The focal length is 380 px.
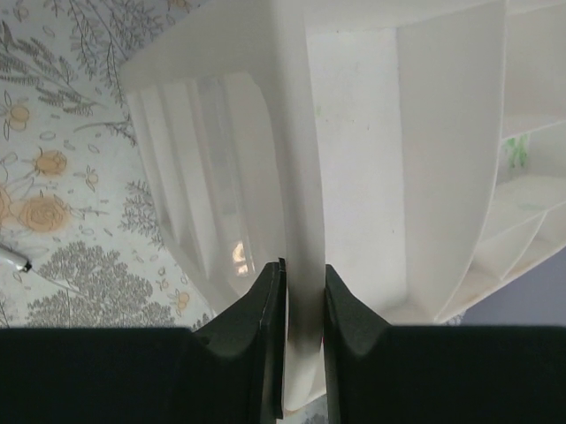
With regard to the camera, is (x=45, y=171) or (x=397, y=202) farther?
(x=45, y=171)

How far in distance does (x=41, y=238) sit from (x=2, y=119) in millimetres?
89

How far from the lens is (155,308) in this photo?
36.4cm

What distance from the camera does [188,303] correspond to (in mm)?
382

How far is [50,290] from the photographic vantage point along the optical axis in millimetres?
313

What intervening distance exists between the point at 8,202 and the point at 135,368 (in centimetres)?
31.6

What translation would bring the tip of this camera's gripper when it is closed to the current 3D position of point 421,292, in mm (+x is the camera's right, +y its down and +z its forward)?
(72, 27, 66)

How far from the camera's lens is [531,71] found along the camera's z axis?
0.216 meters

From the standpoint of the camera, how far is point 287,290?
12.0cm

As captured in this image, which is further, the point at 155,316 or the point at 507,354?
the point at 155,316

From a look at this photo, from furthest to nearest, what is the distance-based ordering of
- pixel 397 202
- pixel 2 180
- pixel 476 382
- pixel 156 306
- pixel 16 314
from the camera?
pixel 156 306 > pixel 16 314 > pixel 2 180 > pixel 397 202 > pixel 476 382

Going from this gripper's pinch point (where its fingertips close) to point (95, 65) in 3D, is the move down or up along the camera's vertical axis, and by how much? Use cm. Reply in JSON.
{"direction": "up", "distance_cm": 13.2}

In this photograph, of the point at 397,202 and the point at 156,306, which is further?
the point at 156,306

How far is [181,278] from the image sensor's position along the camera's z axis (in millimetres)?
373

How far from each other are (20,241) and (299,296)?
269 mm

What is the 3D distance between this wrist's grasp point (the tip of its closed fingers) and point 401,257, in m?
0.095

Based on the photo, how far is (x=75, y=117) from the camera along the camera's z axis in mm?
299

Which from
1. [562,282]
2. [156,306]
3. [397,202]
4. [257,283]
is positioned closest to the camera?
[257,283]

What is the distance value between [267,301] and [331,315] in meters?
0.018

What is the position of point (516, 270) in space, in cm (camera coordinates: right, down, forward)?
(14.0, 3.5, 21.8)

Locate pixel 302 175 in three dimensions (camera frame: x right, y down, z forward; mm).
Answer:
(5, -10, 100)

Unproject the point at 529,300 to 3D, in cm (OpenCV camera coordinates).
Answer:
(47.8, 17.3, 70.0)

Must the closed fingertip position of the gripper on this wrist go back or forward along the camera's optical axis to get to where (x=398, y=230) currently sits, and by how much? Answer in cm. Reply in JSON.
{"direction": "forward", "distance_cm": 6.7}

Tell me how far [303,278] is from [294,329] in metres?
0.019

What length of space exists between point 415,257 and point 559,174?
0.116 metres

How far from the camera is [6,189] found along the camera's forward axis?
28.5 centimetres

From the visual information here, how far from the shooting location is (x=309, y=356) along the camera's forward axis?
125 mm
